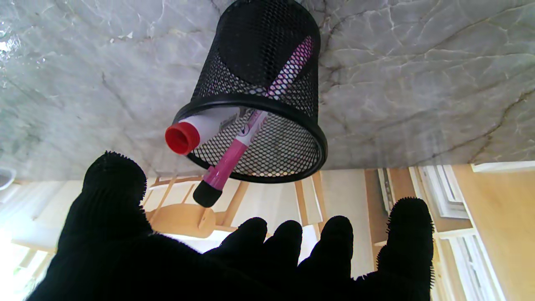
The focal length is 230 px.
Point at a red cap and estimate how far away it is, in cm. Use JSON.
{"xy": [182, 139], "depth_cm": 10.4}
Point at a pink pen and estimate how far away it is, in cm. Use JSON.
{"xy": [209, 190], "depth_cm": 15.3}
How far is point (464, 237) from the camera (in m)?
0.245
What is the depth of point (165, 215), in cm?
41.2
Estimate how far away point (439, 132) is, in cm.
24.7
